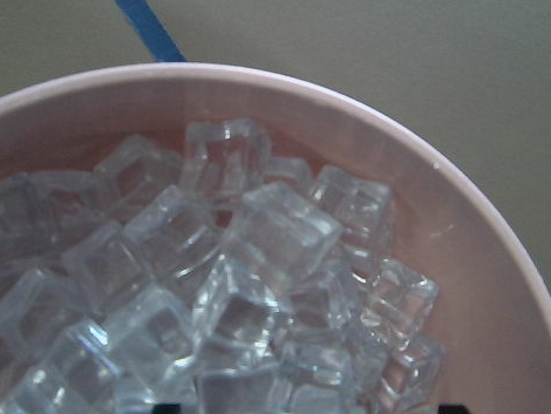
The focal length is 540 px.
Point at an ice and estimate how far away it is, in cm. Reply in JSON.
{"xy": [281, 237], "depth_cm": 15.3}
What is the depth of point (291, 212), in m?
0.155
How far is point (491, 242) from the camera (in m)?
0.139
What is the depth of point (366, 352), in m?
0.169
